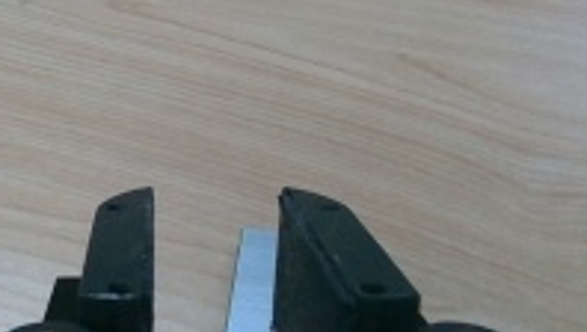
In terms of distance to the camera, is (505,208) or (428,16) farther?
(428,16)

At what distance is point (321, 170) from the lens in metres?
0.215

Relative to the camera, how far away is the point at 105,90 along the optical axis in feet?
0.752

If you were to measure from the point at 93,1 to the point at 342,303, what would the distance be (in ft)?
0.725

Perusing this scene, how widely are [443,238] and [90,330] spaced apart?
0.148 m

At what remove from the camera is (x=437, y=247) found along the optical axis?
0.657ft

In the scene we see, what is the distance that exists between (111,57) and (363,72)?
0.093m

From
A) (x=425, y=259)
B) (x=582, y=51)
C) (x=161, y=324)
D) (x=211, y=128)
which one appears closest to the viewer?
(x=161, y=324)

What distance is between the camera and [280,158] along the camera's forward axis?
0.216m

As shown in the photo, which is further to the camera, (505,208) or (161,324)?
(505,208)

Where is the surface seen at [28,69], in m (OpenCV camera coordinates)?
(-0.101, -0.037, 0.233)

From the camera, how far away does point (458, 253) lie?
0.655ft

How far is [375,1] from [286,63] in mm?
50

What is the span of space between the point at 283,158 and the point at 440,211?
2.00 inches

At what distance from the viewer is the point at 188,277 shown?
7.34 inches

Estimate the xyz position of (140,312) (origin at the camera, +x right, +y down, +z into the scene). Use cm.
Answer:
(-1.7, 1.7, 7.1)

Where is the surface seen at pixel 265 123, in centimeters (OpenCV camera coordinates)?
(-1.0, -1.5, 22.5)

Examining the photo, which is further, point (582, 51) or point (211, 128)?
point (582, 51)

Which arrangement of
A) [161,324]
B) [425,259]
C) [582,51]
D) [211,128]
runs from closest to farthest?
[161,324]
[425,259]
[211,128]
[582,51]

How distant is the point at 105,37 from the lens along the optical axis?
0.809 ft

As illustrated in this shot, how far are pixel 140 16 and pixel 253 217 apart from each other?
0.345 ft

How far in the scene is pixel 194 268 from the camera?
0.618 feet

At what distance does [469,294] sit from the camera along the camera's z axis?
192 mm
